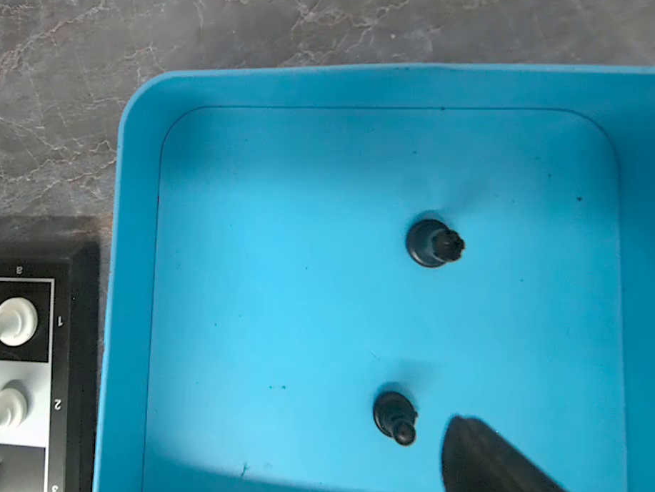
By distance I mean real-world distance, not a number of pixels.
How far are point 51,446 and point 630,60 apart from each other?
0.274 metres

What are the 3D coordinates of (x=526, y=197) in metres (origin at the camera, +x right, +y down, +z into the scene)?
(0.074, -0.020, 0.212)

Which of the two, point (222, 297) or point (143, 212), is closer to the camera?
point (143, 212)

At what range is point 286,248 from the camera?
0.678 ft

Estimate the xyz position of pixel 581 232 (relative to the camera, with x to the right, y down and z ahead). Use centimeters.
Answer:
(9.3, -0.7, 21.4)

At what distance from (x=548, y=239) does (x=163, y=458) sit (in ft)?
0.574

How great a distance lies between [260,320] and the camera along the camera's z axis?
0.207 metres

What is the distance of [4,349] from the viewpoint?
186 mm

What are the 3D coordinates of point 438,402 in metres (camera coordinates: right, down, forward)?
(0.039, 0.055, 0.213)

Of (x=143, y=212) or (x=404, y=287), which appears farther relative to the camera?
(x=404, y=287)

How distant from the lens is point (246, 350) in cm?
20.7

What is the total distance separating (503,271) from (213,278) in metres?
0.115

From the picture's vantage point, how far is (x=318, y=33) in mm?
206

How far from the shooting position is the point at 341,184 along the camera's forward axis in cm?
20.7

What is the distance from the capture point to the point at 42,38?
19.7 cm

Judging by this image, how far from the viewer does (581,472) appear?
8.55 inches

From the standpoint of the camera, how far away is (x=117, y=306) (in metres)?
0.155

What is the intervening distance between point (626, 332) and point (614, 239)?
0.031 m

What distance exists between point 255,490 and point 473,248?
0.414 ft

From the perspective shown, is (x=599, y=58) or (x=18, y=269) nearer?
(x=18, y=269)

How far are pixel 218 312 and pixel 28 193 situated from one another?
10.4cm
